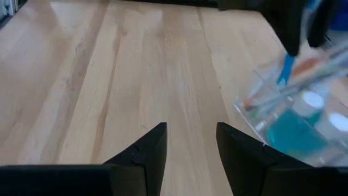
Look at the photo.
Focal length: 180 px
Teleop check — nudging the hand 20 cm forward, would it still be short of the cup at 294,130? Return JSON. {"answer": false}
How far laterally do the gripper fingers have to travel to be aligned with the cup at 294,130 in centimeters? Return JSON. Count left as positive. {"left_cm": -14.2}
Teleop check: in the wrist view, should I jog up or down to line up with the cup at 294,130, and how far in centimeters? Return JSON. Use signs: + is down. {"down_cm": 6.1}
